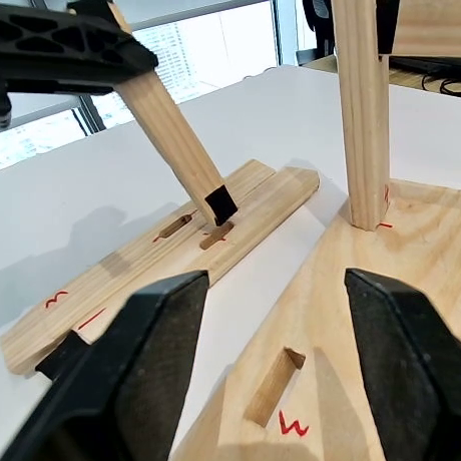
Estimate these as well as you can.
Does the width of the short crossbar exceed 4 cm? Write 1 for yes and 0 for no. 0
Checking: how far is the short crossbar from my camera right now in centimetres? Number only. 18.1
